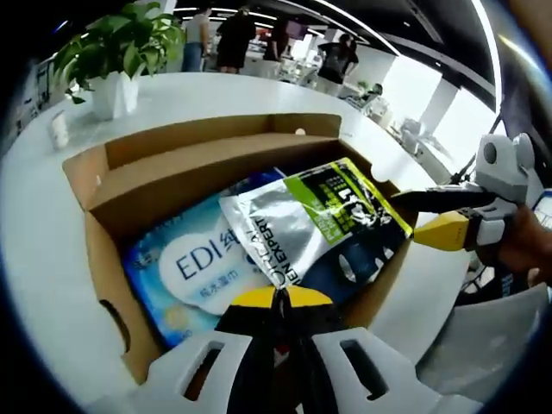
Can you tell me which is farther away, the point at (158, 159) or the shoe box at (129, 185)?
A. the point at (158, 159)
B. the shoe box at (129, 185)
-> A
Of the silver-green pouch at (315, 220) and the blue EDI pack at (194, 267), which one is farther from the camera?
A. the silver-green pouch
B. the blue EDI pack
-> A
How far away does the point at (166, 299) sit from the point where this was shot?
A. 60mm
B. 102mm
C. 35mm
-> B
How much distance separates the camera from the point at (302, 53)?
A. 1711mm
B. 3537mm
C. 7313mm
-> B
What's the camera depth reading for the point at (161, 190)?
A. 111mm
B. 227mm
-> A
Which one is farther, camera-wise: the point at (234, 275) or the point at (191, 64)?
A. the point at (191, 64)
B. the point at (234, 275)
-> A
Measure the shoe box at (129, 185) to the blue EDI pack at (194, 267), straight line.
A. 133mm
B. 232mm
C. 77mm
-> C
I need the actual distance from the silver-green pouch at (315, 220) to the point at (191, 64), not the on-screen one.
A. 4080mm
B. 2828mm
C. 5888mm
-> B
